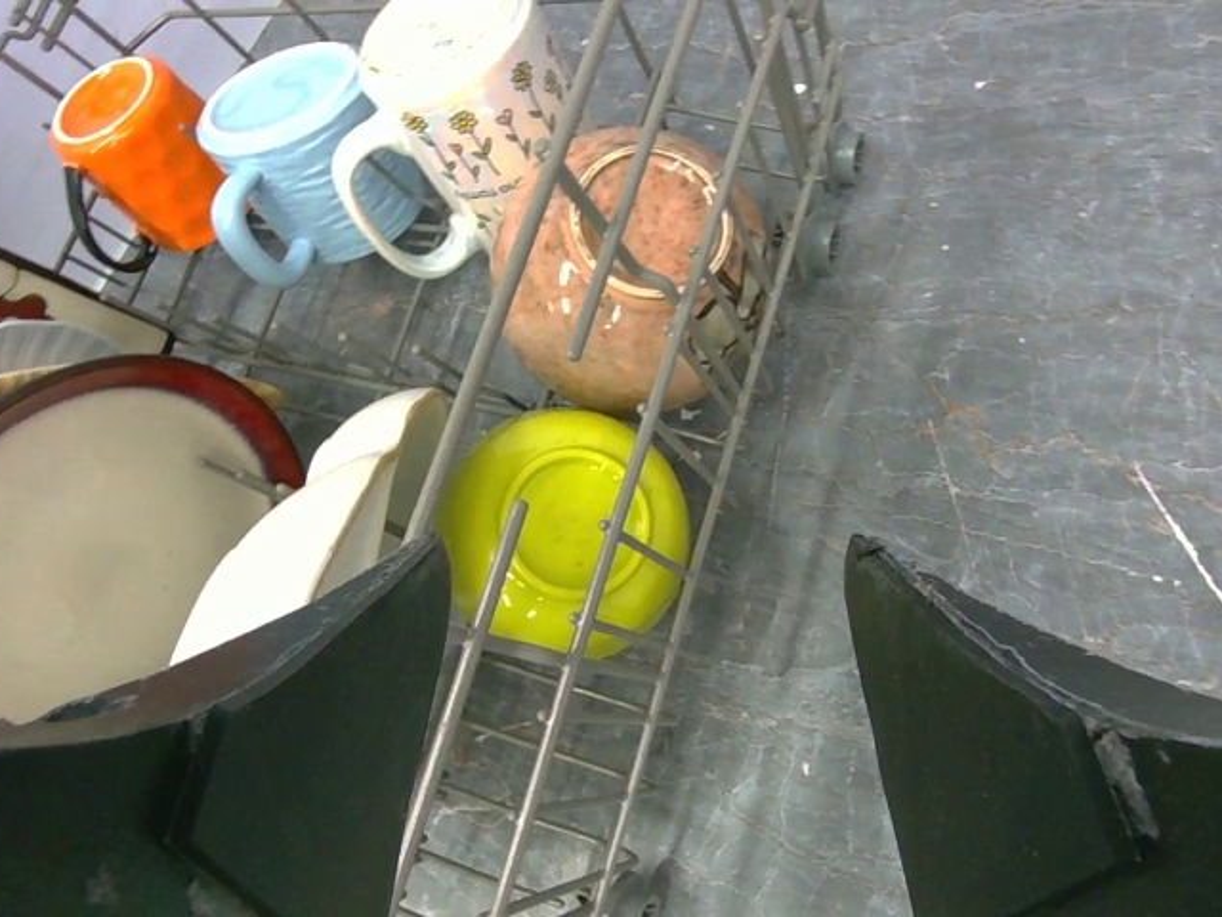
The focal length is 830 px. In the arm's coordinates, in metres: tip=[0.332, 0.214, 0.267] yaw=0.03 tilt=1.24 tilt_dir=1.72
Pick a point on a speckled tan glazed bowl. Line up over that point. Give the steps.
Speckled tan glazed bowl: at (606, 383)
Where the gripper would land: (835, 670)
Gap right in the picture ≈ -0.074 m
Gap up in the picture ≈ 0.111 m
Picture right, in the arm's axes = (cos(yaw), sin(yaw)) = (cos(0.03), sin(0.03)) = (1.000, 0.030)
Picture up, in the arm's axes = (-sin(yaw), cos(yaw)) = (-0.030, 1.000)
Move = gap right × picture right + gap up × picture up = -0.074 × (1.000, 0.030) + 0.111 × (-0.030, 1.000) = (-0.077, 0.109) m
Goal = tip + move = (0.332, 0.214) + (-0.077, 0.109) = (0.255, 0.323) m
Distance to move = √((-0.077)² + 0.109²) = 0.133 m
Lined up to begin with (within 0.02 m)? 0.133 ≥ 0.02, so no
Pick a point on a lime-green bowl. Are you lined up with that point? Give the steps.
Lime-green bowl: at (548, 459)
Where the gripper would land: (835, 670)
Gap right in the picture ≈ -0.089 m
Gap up in the picture ≈ 0.073 m
Picture right, in the arm's axes = (cos(yaw), sin(yaw)) = (cos(0.03), sin(0.03)) = (1.000, 0.030)
Picture up, in the arm's axes = (-sin(yaw), cos(yaw)) = (-0.030, 1.000)
Move = gap right × picture right + gap up × picture up = -0.089 × (1.000, 0.030) + 0.073 × (-0.030, 1.000) = (-0.091, 0.070) m
Goal = tip + move = (0.332, 0.214) + (-0.091, 0.070) = (0.241, 0.284) m
Distance to move = √((-0.091)² + 0.070²) = 0.115 m
Lined up (within 0.02 m)? 0.115 ≥ 0.02, so no
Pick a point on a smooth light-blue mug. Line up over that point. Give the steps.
Smooth light-blue mug: at (285, 109)
Where the gripper would land: (835, 670)
Gap right in the picture ≈ -0.248 m
Gap up in the picture ≈ 0.282 m
Picture right, in the arm's axes = (cos(yaw), sin(yaw)) = (cos(0.03), sin(0.03)) = (1.000, 0.030)
Picture up, in the arm's axes = (-sin(yaw), cos(yaw)) = (-0.030, 1.000)
Move = gap right × picture right + gap up × picture up = -0.248 × (1.000, 0.030) + 0.282 × (-0.030, 1.000) = (-0.256, 0.275) m
Goal = tip + move = (0.332, 0.214) + (-0.256, 0.275) = (0.076, 0.489) m
Distance to move = √((-0.256)² + 0.275²) = 0.376 m
Lined up to begin with (within 0.02 m)? 0.376 ≥ 0.02, so no
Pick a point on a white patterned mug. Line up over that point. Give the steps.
White patterned mug: at (464, 77)
Where the gripper would land: (835, 670)
Gap right in the picture ≈ -0.116 m
Gap up in the picture ≈ 0.232 m
Picture right, in the arm's axes = (cos(yaw), sin(yaw)) = (cos(0.03), sin(0.03)) = (1.000, 0.030)
Picture up, in the arm's axes = (-sin(yaw), cos(yaw)) = (-0.030, 1.000)
Move = gap right × picture right + gap up × picture up = -0.116 × (1.000, 0.030) + 0.232 × (-0.030, 1.000) = (-0.123, 0.229) m
Goal = tip + move = (0.332, 0.214) + (-0.123, 0.229) = (0.209, 0.443) m
Distance to move = √((-0.123)² + 0.229²) = 0.260 m
Lined up to begin with (within 0.02 m)? 0.260 ≥ 0.02, so no
